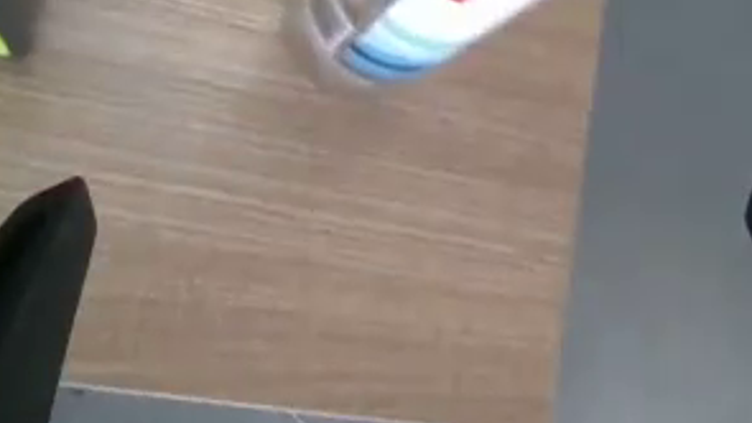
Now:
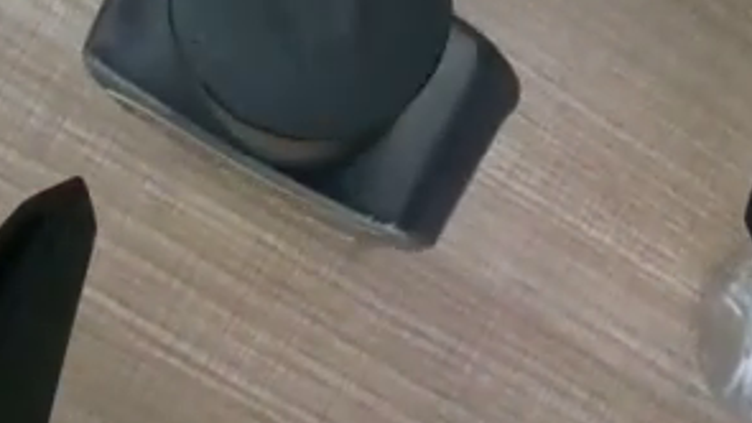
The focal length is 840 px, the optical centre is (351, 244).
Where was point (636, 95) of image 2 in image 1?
out of view
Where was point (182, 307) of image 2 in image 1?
out of view
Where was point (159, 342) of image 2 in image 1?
out of view
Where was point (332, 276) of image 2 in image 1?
[13, 90]
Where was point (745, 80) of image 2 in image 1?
out of view
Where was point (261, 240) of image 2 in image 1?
out of view
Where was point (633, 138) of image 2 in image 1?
out of view
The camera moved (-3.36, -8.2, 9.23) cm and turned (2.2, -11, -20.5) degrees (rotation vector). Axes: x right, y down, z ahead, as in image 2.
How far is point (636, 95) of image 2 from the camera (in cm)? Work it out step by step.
Match in image 1: out of view, so can't triangulate
Depth by eye ≈ 23.5 cm
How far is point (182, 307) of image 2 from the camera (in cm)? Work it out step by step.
Match in image 1: out of view, so can't triangulate
Depth by eye ≈ 22.7 cm
